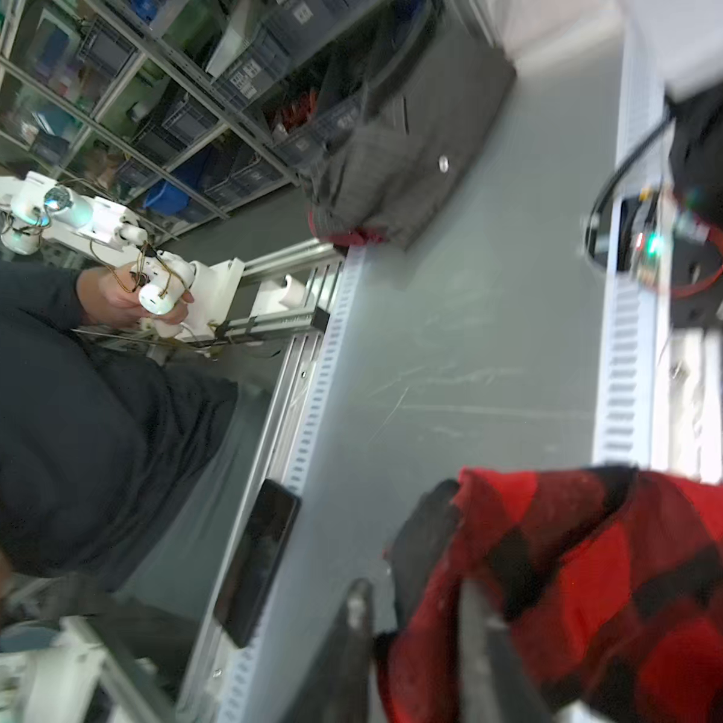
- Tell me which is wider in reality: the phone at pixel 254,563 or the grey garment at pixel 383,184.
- The grey garment.
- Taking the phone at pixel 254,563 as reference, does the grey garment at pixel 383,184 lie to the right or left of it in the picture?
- Right.
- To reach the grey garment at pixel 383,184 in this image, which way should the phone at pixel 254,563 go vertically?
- Up.
